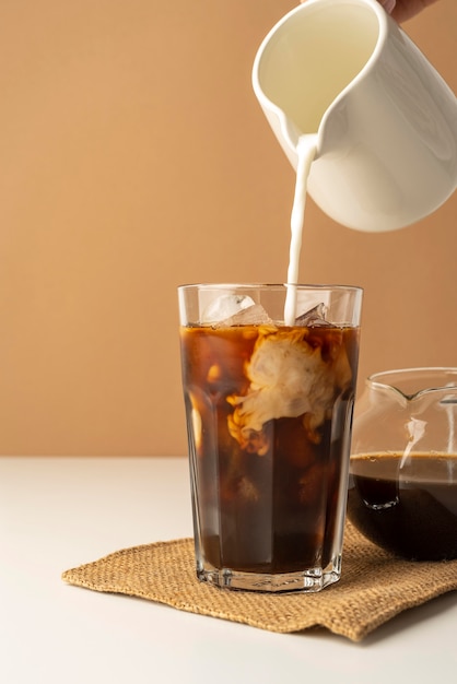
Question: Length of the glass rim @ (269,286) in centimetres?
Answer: About 8.7 cm.

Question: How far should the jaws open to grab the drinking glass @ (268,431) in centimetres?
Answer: About 7.8 cm.

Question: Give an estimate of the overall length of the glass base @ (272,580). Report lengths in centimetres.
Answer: About 6.7 cm.

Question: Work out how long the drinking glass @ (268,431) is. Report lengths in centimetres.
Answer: About 14.6 cm.

